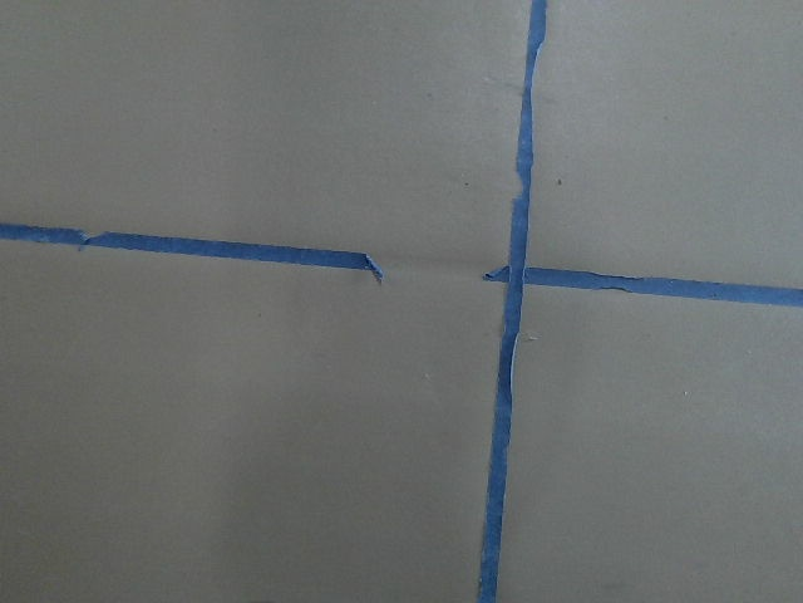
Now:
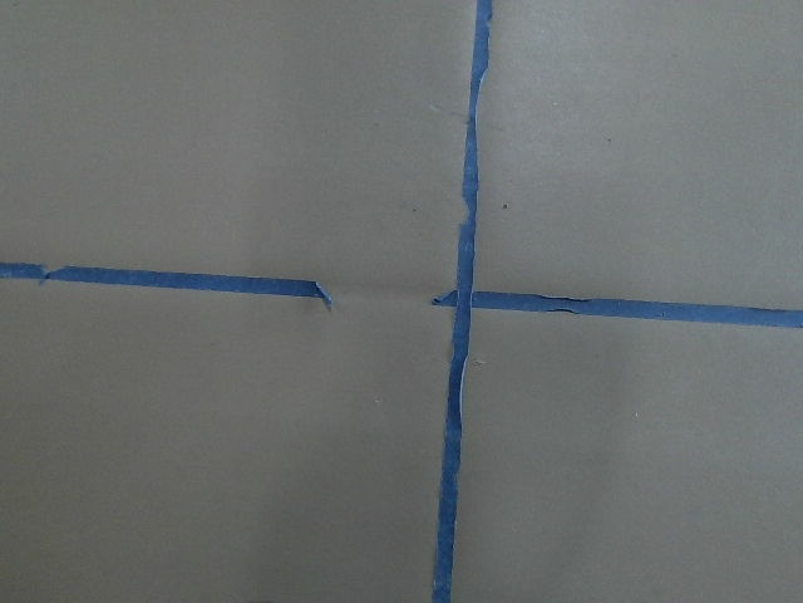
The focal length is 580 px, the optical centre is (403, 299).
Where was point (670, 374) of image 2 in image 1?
[720, 354]
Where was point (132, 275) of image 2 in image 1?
[175, 243]
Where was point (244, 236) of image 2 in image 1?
[291, 206]
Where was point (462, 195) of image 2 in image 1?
[516, 169]
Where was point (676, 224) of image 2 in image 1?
[730, 204]
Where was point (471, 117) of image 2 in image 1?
[526, 89]
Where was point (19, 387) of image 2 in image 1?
[58, 355]
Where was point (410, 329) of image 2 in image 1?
[462, 304]
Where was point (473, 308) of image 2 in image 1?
[526, 284]
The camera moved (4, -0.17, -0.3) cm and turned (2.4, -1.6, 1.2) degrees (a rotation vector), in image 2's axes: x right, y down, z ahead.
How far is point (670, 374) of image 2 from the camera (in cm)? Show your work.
Same point in image 1: (720, 354)
Lens distortion: small
With the camera's turn undone = (720, 354) rotated by (-2.4, 1.6, -1.2) degrees = (744, 373)
Parallax in x = 744 − 670 = 74 px
Pixels from centre = 744 − 403 = 341 px
Depth = (focal length × move right − pixels from centre × move ahead) ÷ parallax = (580 × 4 − 341 × (-0.3)) ÷ 74 = (2320 − (-102.3)) ÷ 74 = 2422.3 ÷ 74 = 32.7 cm
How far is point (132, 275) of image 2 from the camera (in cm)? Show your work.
Same point in image 1: (175, 243)
Lens distortion: small
With the camera's turn undone = (175, 243) rotated by (-2.4, 1.6, -1.2) degrees = (193, 272)
Parallax in x = 193 − 132 = 61 px
Pixels from centre = 193 − 403 = -210 px
Depth = (focal length × move right − pixels from centre × move ahead) ÷ parallax = (580 × 4 − (-210) × (-0.3)) ÷ 61 = (2320 − 63) ÷ 61 = 2257 ÷ 61 = 37.0 cm
